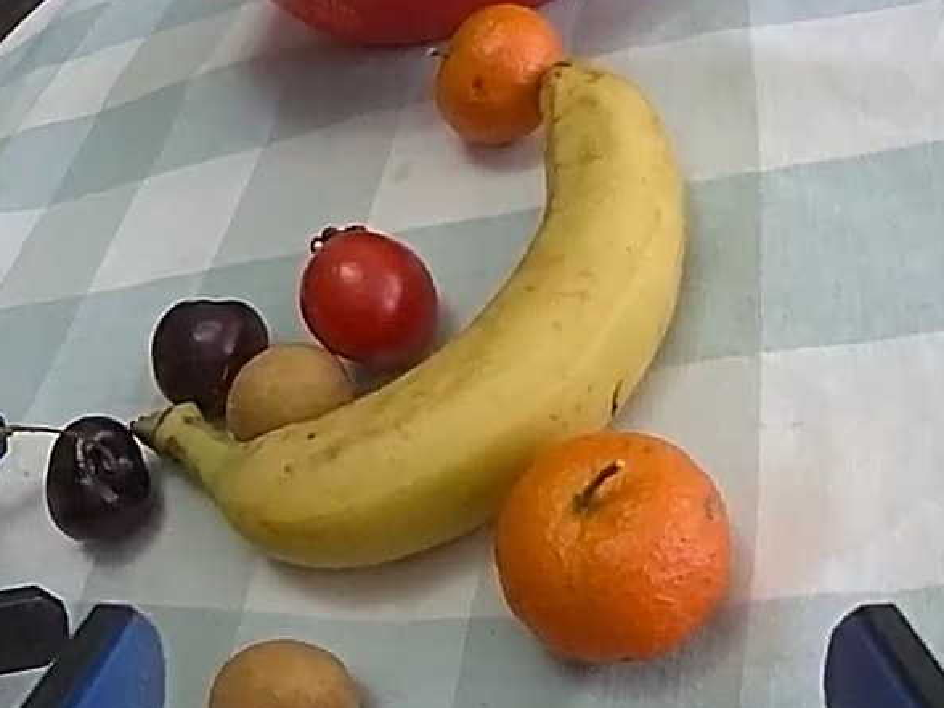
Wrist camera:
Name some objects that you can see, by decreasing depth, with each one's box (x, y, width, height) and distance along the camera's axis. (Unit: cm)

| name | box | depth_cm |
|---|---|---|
| red cherry tomato | [300, 226, 138, 142] | 21.1 |
| small brown round fruit | [225, 344, 130, 97] | 20.7 |
| yellow banana | [138, 63, 548, 505] | 17.5 |

